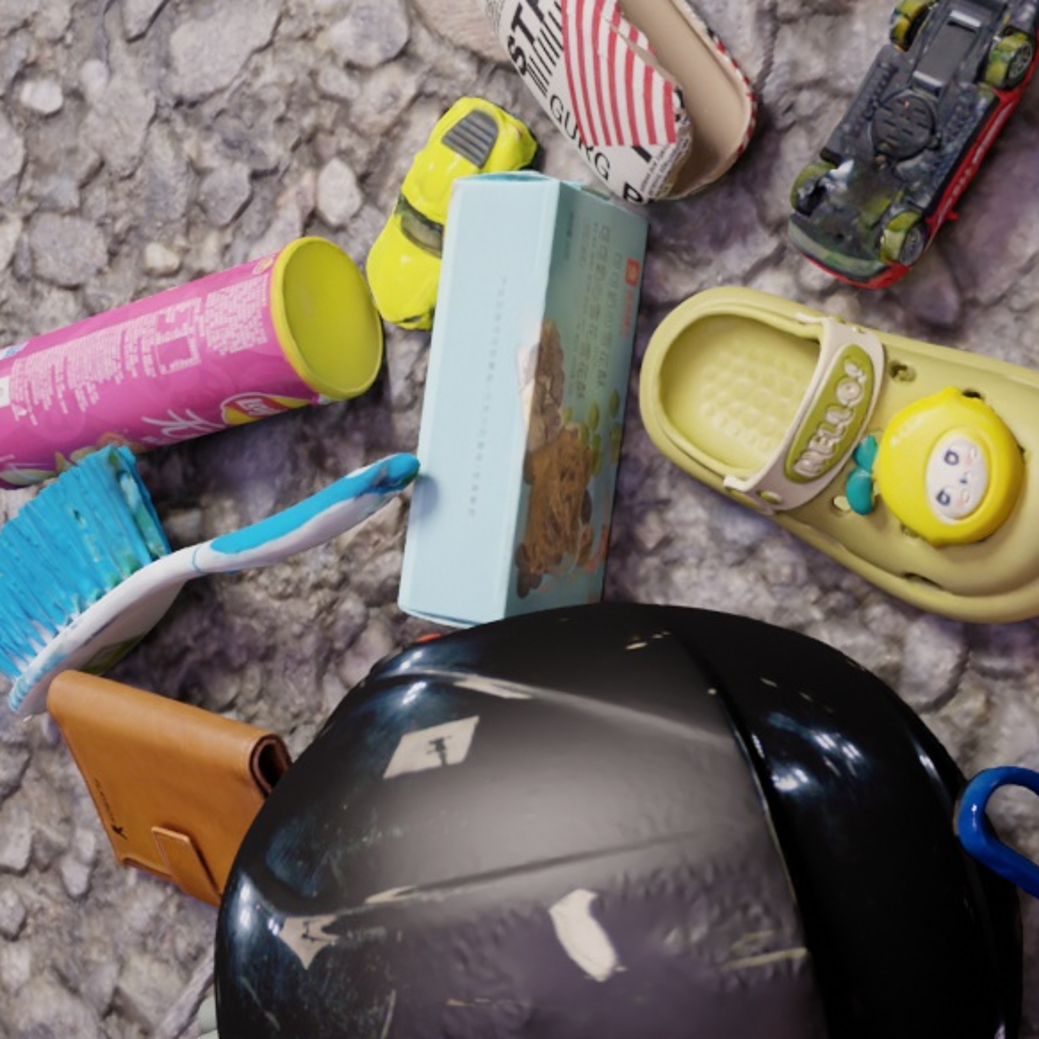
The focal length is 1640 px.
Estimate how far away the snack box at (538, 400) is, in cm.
64.1
